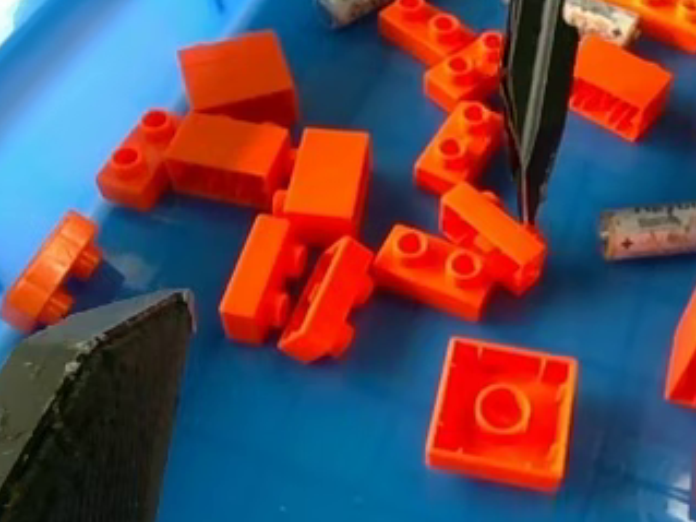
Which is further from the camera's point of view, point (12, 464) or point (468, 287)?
point (468, 287)

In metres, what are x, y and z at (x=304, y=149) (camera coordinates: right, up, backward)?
(-0.011, 0.030, -0.232)

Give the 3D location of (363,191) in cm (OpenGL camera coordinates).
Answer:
(0.4, 1.9, -23.3)

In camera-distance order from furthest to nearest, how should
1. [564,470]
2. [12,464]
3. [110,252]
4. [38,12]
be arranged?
[110,252] > [38,12] > [564,470] > [12,464]

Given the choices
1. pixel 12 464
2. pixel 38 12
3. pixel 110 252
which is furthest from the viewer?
pixel 110 252

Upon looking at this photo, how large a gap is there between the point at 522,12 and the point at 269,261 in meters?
0.087

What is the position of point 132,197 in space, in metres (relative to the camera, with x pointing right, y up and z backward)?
(-0.058, 0.017, -0.239)

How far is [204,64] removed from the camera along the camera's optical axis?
0.836 ft

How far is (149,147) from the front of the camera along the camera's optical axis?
0.244 meters

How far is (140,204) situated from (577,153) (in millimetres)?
124

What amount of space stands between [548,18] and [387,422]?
106 millimetres

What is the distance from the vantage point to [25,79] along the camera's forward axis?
0.688 feet

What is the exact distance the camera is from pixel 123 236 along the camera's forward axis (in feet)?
0.779

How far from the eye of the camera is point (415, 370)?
8.31 inches

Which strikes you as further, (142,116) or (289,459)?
(142,116)

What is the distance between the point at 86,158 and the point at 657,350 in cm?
15.8

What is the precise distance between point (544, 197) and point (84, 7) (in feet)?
0.418

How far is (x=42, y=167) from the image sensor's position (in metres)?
0.222

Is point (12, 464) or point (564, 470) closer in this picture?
point (12, 464)

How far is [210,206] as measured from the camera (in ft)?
0.794

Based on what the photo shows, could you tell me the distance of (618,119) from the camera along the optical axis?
25.1 cm

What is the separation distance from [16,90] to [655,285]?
166mm

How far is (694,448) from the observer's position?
19.5cm
